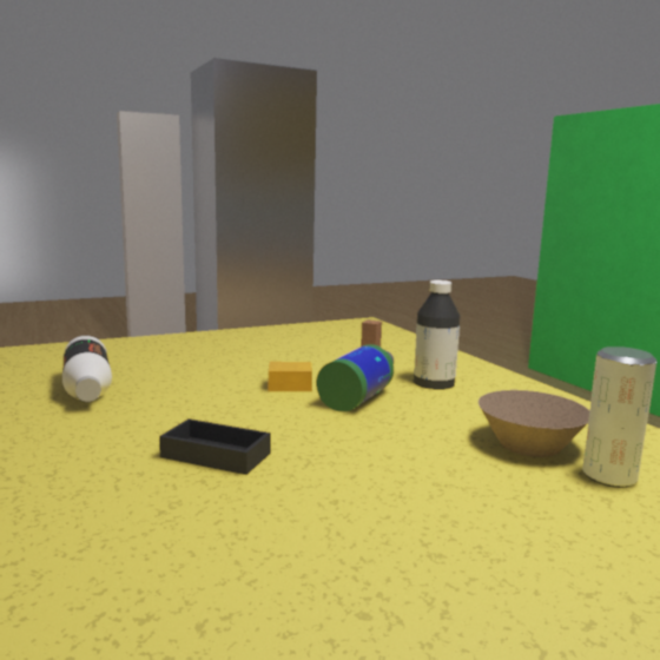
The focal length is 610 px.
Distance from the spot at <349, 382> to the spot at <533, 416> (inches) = 9
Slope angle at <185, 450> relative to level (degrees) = 90
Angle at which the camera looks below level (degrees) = 13
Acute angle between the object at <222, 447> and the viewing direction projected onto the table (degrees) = 70
